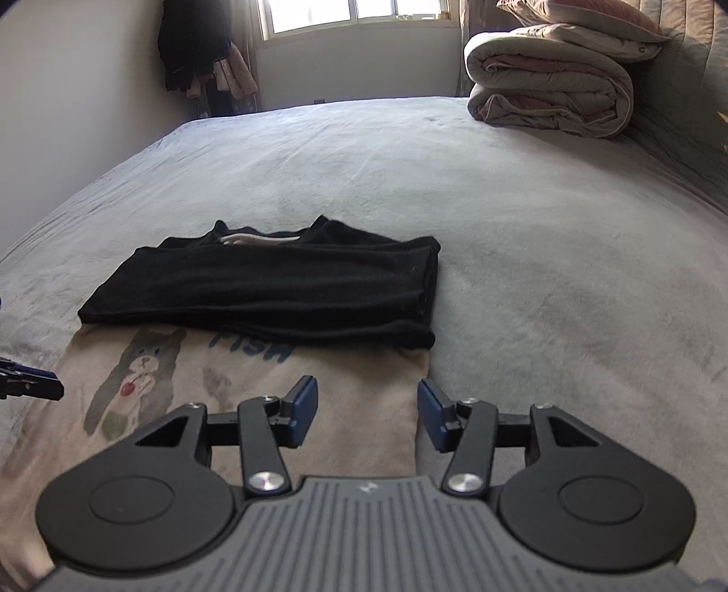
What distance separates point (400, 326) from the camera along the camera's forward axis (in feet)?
0.752

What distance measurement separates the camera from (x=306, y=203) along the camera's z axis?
46.1 centimetres

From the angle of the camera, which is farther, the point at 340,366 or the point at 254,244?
the point at 254,244

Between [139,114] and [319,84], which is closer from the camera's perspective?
[139,114]

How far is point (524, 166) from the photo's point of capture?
50.9 cm

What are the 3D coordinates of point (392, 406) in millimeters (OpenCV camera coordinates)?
(16, 63, 198)

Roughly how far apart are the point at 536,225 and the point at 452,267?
13.9 centimetres

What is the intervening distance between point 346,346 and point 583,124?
2.986ft

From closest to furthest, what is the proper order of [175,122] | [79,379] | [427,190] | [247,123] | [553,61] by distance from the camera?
[79,379] < [427,190] < [553,61] < [247,123] < [175,122]

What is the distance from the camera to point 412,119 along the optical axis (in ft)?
2.775

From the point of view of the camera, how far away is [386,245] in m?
0.337

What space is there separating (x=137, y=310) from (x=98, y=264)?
0.246m

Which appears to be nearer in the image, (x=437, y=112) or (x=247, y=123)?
(x=437, y=112)

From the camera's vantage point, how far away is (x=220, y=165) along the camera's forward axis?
0.708 m

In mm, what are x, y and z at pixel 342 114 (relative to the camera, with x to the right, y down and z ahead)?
(-78, -631, 1014)

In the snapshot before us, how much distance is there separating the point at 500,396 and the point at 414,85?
7.952ft

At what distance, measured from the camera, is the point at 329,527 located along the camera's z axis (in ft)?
0.149

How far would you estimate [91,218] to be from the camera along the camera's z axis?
2.024 ft

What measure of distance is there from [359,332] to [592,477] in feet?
0.632

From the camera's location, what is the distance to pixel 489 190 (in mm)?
439

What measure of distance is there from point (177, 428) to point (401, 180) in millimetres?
479

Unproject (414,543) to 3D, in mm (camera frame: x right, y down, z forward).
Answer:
(7, 37, 42)

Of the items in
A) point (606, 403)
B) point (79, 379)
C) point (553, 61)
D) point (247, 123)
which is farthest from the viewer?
point (247, 123)
